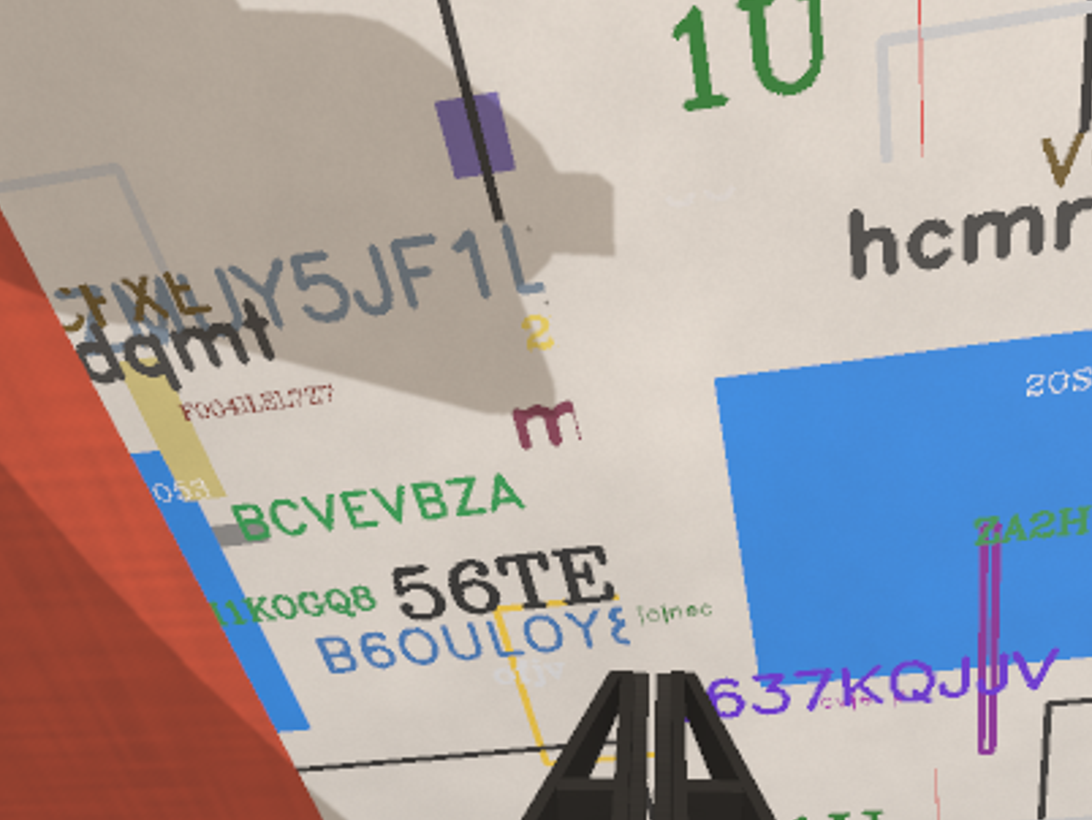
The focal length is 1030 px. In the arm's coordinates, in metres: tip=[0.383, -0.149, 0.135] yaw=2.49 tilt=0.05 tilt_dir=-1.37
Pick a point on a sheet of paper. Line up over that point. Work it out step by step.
Sheet of paper: pixel (650, 321)
Spot straight below the gripper: (666, 492)
Gap right in the picture ≈ -0.004 m
Gap up in the picture ≈ 0.036 m
Picture right, in the arm's axes = (cos(yaw), sin(yaw)) = (cos(2.49), sin(2.49)) = (-0.795, 0.606)
Picture up, in the arm's axes = (-sin(yaw), cos(yaw)) = (-0.606, -0.795)
Move = gap right * picture right + gap up * picture up = -0.004 * (-0.795, 0.606) + 0.036 * (-0.606, -0.795) = (-0.019, -0.031) m
Target = tip + move = (0.383, -0.149) + (-0.019, -0.031) = (0.364, -0.180) m
Distance to move = sqrt((-0.019)^2 + (-0.031)^2) = 0.036 m
Lined up before the move (within 0.02 m)? 0.036 >= 0.02, so no
